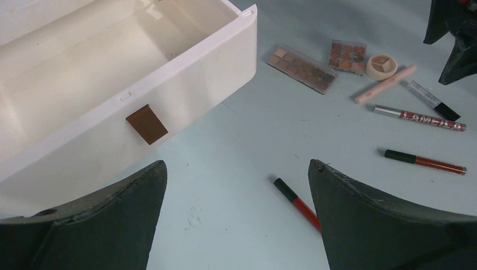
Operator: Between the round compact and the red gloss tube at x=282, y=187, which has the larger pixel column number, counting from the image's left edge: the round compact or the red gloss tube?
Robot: the round compact
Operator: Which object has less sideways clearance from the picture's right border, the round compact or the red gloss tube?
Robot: the round compact
